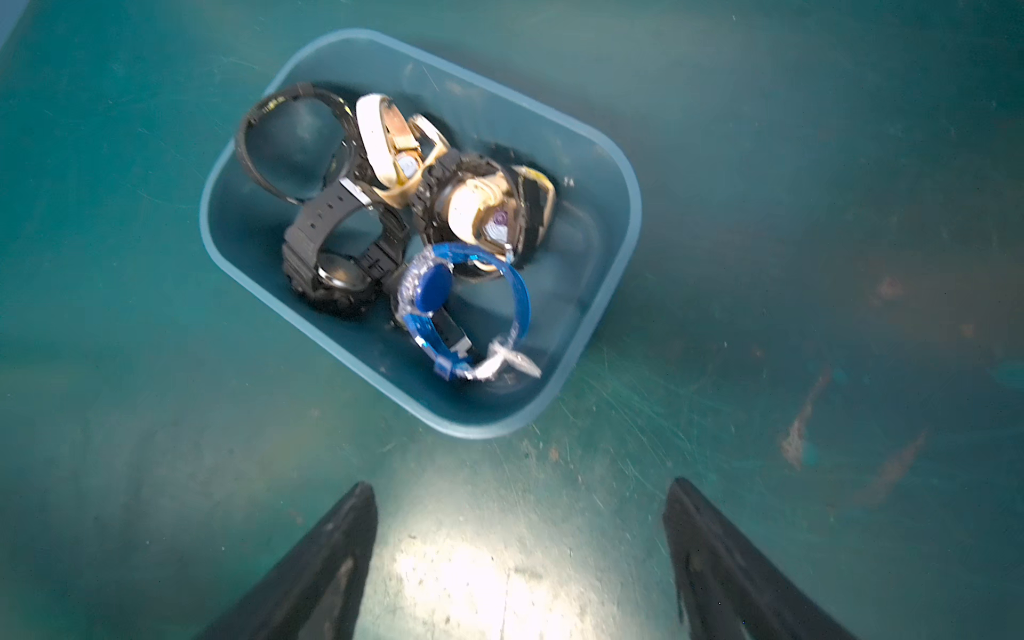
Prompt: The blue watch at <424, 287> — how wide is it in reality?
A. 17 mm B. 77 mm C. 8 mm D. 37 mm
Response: B

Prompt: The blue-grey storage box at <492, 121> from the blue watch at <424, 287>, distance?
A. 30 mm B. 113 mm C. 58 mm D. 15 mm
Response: B

